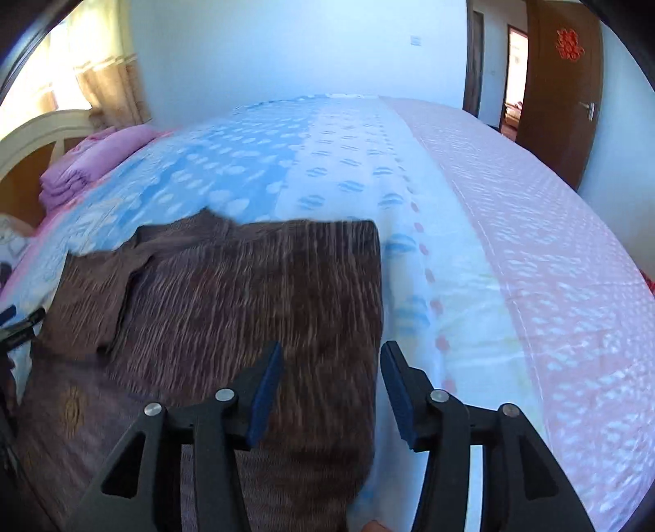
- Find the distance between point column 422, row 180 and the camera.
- 319 millimetres
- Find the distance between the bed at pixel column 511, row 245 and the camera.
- 229 millimetres
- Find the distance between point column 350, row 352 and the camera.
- 153 millimetres
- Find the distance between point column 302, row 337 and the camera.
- 162 millimetres
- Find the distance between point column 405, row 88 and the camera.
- 1482 millimetres
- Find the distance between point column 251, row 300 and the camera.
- 183 millimetres
